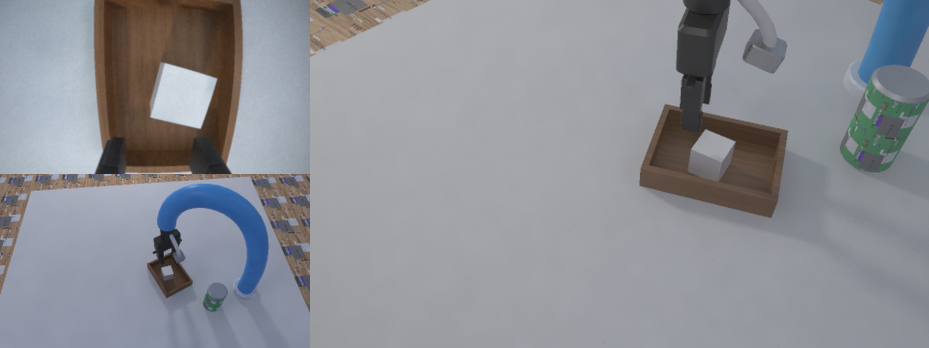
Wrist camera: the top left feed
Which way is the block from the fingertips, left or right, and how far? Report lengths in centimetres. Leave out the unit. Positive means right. 1.7
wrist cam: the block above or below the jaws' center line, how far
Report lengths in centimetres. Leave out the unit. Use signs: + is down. -2.9
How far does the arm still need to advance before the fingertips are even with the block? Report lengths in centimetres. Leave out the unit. 2.6
